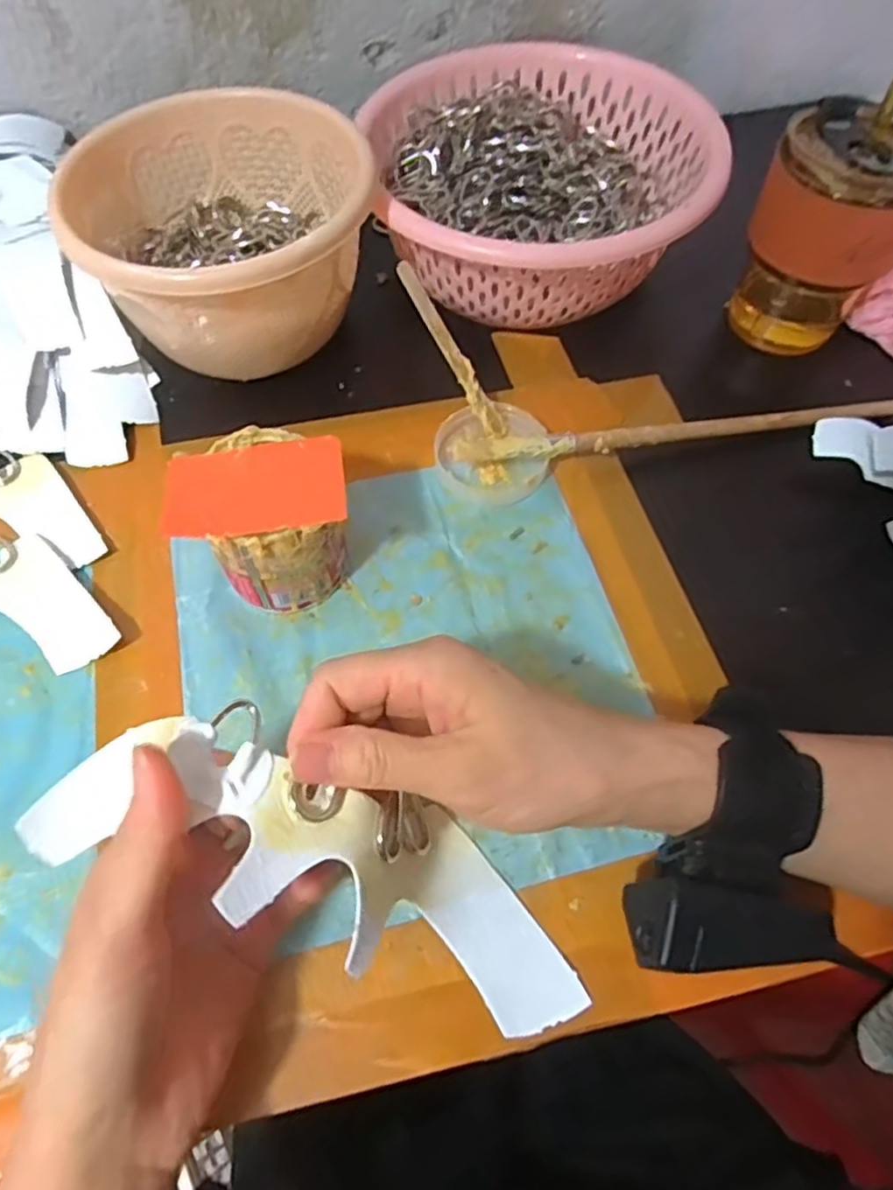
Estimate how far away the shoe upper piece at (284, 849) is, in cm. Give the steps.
Edges: (42, 794), (591, 1003)
Real size ≈ 21.6 cm
Size in pixels = √((591 − 42)² + (1003 − 794)²) = 587 px
Focal length ≈ 680 px
Distance from the camera = focal length × real size / size in pixels = 680 × 21.6 / 587 = 25.0 cm
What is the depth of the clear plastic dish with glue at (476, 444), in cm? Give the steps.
Edges: (435, 460), (550, 461)
Real size ≈ 6.7 cm
Size in pixels = √((550 − 435)² + (461 − 460)²) = 115 px
Distance from the camera = focal length × real size / size in pixels = 680 × 6.7 / 115 = 39.6 cm
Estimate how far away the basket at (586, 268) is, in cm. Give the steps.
Edges: (360, 130), (728, 130)
Real size ≈ 24.4 cm
Size in pixels = 728 − 360 = 368 px
Distance from the camera = focal length × real size / size in pixels = 680 × 24.4 / 368 = 45.1 cm
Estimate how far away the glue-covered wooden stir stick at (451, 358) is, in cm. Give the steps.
Edges: (397, 263), (503, 437)
Real size ≈ 11.8 cm
Size in pixels = √((503 − 397)² + (437 − 263)²) = 204 px
Distance from the camera = focal length × real size / size in pixels = 680 × 11.8 / 204 = 39.3 cm
